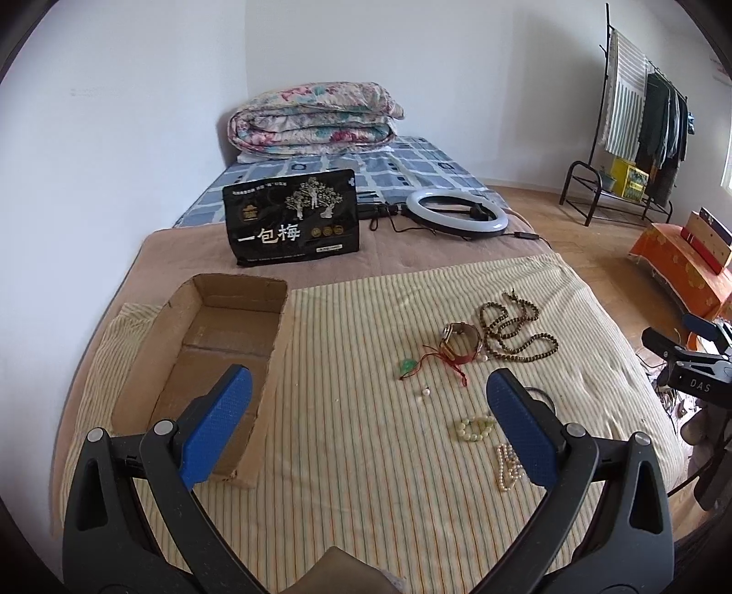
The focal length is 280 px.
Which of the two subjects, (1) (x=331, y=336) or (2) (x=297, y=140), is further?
(2) (x=297, y=140)

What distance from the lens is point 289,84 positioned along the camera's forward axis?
1230 mm

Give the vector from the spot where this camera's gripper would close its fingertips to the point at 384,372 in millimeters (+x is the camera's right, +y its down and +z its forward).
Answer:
(21, 67, 202)

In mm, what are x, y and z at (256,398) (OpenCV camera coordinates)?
(-127, 127, 291)

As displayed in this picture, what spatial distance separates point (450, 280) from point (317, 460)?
345 millimetres

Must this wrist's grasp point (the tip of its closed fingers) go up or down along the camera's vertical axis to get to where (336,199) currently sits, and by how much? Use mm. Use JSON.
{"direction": "up", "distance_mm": 189}

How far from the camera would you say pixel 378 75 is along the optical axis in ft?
4.134

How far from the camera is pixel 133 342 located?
0.330m

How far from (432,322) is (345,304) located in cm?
13.1

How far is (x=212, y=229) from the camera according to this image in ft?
1.932

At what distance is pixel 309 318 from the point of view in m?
0.398

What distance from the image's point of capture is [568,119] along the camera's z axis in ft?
4.648

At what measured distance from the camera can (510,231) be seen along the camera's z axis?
610 mm

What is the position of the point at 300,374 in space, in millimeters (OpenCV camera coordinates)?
(-80, 105, 326)

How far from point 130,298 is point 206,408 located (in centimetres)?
52.7

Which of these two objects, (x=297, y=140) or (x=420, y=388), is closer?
(x=420, y=388)

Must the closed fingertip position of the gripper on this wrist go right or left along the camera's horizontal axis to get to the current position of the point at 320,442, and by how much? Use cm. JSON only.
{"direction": "left", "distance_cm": 4.8}

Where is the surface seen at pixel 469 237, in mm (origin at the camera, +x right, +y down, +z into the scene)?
(220, -109, 573)

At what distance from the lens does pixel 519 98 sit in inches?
53.57

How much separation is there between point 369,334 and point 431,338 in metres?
0.084

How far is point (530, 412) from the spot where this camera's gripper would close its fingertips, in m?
0.078

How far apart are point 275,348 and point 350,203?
11.70 inches

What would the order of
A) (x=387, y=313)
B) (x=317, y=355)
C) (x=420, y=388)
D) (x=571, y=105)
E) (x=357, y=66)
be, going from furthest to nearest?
(x=571, y=105) → (x=357, y=66) → (x=387, y=313) → (x=317, y=355) → (x=420, y=388)

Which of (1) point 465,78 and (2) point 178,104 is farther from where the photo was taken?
(1) point 465,78

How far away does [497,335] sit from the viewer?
369 millimetres

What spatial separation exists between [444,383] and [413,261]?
251 mm

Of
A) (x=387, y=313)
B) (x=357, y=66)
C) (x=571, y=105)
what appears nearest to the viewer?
(x=387, y=313)
